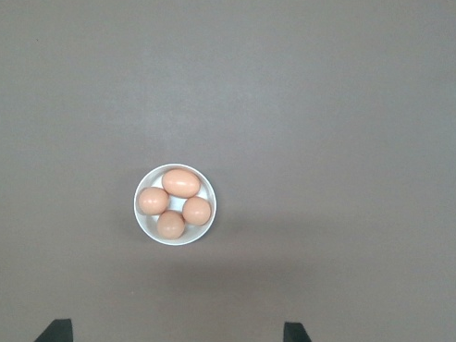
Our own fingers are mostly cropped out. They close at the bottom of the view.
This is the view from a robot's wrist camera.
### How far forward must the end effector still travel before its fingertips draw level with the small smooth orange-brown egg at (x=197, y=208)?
35.6 cm.

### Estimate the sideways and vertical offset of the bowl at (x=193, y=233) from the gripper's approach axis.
It's 0.2 cm to the left and 3.2 cm down.

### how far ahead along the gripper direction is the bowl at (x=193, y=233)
About 36.7 cm along the axis.

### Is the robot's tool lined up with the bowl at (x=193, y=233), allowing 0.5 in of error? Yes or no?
no

